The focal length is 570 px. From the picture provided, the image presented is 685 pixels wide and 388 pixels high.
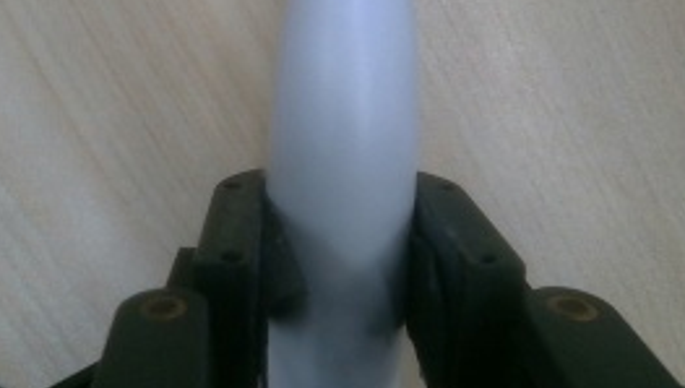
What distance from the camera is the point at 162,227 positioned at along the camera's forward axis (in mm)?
122

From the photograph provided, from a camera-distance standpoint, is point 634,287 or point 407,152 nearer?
point 407,152

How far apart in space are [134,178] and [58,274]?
0.095 feet

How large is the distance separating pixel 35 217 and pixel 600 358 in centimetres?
10.9

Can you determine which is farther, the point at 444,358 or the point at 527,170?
the point at 527,170

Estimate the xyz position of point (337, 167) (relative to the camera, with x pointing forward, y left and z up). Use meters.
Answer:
(0.085, 0.001, 0.004)

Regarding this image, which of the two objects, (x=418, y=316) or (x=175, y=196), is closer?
(x=418, y=316)

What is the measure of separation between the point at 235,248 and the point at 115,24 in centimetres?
6.3

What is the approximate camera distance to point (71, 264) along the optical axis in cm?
12.1

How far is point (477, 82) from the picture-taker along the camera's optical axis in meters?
0.122

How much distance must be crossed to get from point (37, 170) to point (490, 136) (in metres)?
0.098

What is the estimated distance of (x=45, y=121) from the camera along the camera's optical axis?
11.3 centimetres

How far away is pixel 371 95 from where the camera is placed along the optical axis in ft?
0.275

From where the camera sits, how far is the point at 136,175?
11.8cm

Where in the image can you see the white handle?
(342,123)

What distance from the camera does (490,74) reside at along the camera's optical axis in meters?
0.122

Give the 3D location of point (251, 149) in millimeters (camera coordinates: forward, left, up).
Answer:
(120, 20, 10)

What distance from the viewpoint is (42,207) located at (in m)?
0.117
